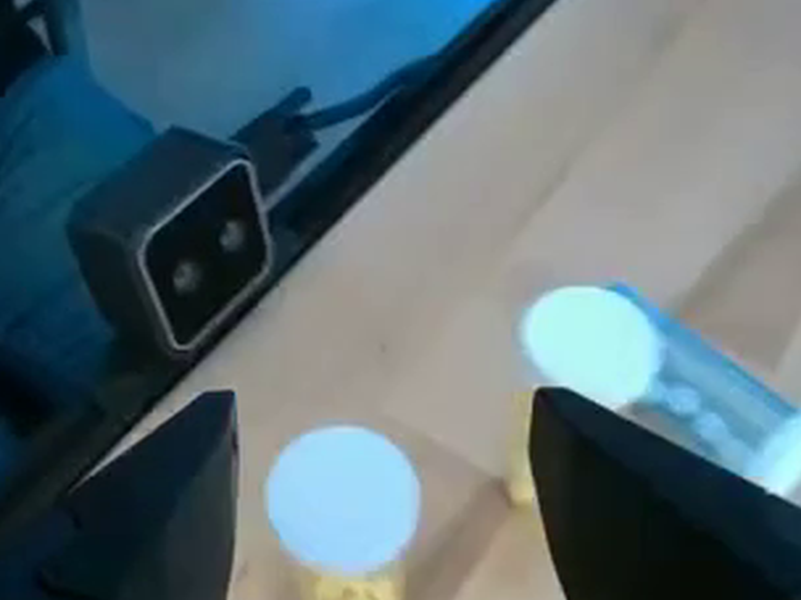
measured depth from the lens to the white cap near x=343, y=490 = 151 mm
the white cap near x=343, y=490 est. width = 27 mm
